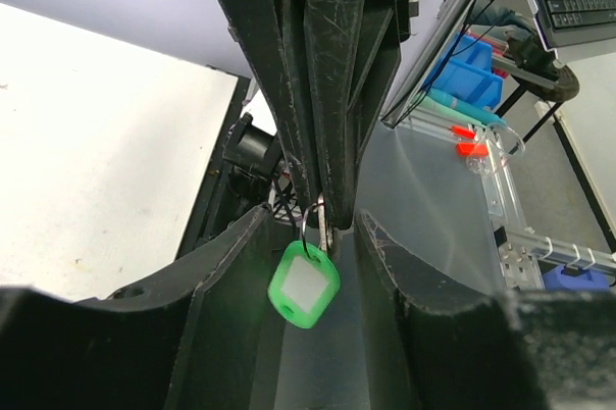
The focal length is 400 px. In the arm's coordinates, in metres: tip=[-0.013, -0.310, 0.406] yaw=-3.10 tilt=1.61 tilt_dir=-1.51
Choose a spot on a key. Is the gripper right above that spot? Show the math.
Key: at (323, 224)
Where the gripper would land: (310, 215)
Error right in the picture ≈ 0.001 m
Error up in the picture ≈ -0.012 m
Picture right, in the arm's axes = (cos(yaw), sin(yaw)) = (cos(-3.10), sin(-3.10)) = (-0.999, -0.042)
Picture up, in the arm's axes = (-sin(yaw), cos(yaw)) = (0.042, -0.999)
Move = error right × picture right + error up × picture up = 0.001 × (-0.999, -0.042) + (-0.012) × (0.042, -0.999) = (-0.002, 0.012) m
Goal = tip + move = (-0.013, -0.310) + (-0.002, 0.012) = (-0.015, -0.298) m
Length of the move = √((-0.002)² + 0.012²) = 0.012 m
Lined up (within 0.02 m)? 0.012 < 0.02, so yes
